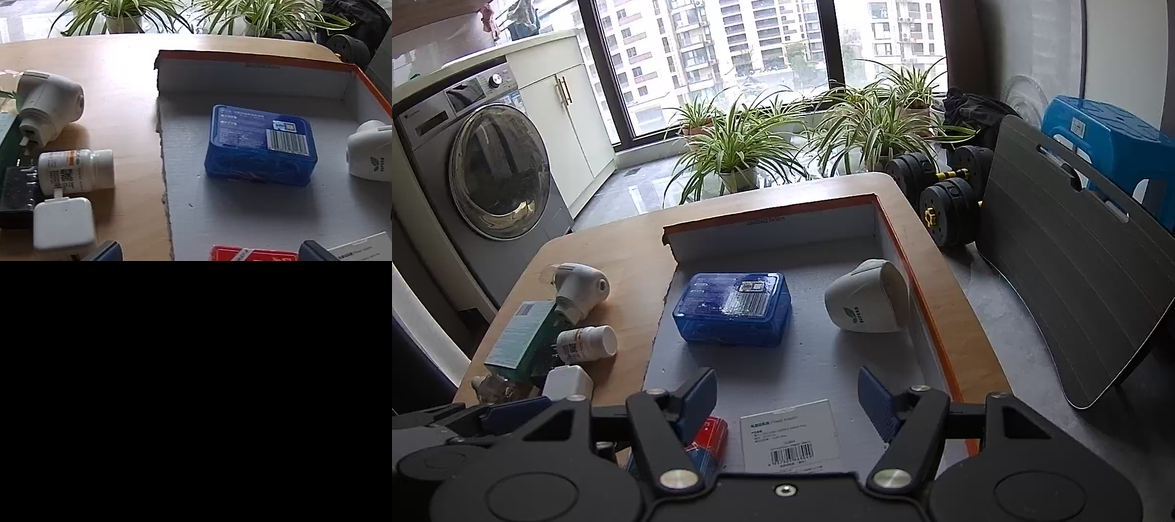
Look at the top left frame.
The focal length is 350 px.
Measure the width of the blue translucent plastic box located at (261, 142) from the image. Use centimeters.
Answer: ~8.3 cm
